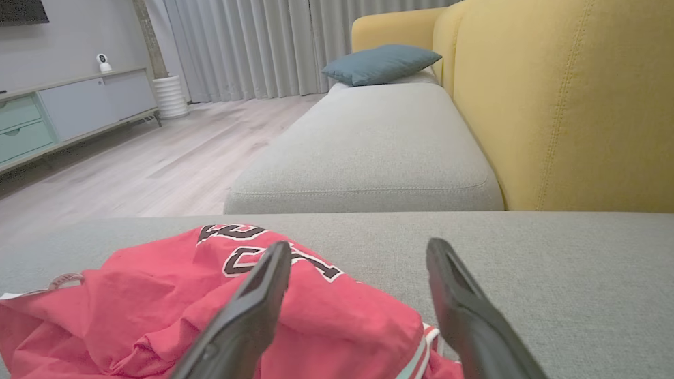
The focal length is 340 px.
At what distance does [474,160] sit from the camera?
0.68 meters

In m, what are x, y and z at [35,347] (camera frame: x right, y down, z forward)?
(-0.206, 0.107, 0.221)

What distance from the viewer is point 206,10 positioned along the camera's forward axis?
3.74 metres

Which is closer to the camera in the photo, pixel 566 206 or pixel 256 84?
pixel 566 206

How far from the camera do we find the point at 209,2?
12.137 feet

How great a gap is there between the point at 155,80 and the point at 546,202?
3.48 meters

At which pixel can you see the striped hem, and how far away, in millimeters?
(407,374), 164 millimeters

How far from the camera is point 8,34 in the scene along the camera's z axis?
2.25m

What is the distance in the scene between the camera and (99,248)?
45.9 centimetres

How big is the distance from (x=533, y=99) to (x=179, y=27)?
4.21 metres

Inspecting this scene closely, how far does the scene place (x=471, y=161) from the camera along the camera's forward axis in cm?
67.2

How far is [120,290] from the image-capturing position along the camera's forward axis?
0.23m

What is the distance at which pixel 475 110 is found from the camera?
3.082 feet

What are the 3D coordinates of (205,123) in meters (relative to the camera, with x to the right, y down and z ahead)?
(-1.133, -0.568, 3.034)

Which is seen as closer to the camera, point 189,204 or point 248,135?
point 189,204

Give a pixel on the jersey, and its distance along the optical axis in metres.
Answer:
[142, 332], 0.215 metres

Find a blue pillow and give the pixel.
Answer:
(380, 63)

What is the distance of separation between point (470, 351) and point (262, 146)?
221.7cm

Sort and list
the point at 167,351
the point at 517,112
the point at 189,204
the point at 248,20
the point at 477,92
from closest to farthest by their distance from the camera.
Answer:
1. the point at 167,351
2. the point at 517,112
3. the point at 477,92
4. the point at 189,204
5. the point at 248,20

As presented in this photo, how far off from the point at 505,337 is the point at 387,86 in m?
1.54
